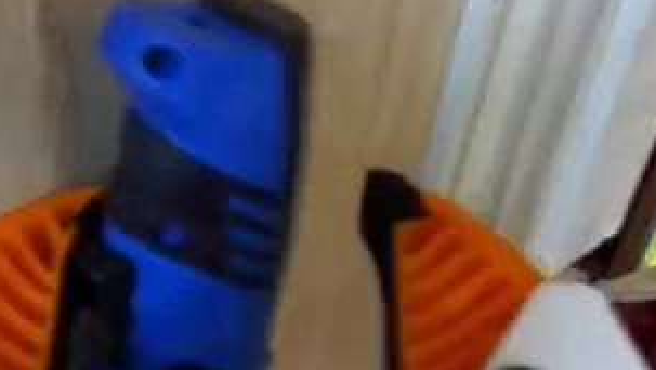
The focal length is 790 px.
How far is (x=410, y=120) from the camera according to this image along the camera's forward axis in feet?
1.067

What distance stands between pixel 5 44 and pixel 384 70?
15.8 centimetres

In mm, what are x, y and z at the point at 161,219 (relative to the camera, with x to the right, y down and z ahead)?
(-39, 8, 184)

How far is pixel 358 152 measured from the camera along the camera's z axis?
0.301m

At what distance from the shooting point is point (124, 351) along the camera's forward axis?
188 millimetres

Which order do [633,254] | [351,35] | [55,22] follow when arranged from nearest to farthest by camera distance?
[55,22] < [351,35] < [633,254]

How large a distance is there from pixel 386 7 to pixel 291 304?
113 millimetres

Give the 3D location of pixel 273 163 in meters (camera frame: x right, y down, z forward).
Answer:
(-0.013, -0.005, 0.191)

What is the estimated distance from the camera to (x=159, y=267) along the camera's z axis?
18.4 cm

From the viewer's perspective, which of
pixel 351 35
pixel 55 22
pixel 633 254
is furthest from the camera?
pixel 633 254

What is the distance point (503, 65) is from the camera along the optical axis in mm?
335

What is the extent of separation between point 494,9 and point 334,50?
89 mm

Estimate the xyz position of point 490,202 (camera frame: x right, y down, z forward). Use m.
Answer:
(0.068, 0.008, 0.355)

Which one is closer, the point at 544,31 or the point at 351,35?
the point at 351,35

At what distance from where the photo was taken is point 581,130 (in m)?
0.337

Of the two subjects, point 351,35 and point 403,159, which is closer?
point 351,35

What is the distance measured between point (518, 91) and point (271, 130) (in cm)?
17.4

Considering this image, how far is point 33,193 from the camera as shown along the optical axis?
18.6 centimetres

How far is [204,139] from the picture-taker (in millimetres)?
182

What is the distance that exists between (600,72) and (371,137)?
0.095 m

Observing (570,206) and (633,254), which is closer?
(570,206)

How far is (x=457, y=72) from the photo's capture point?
33.5 cm
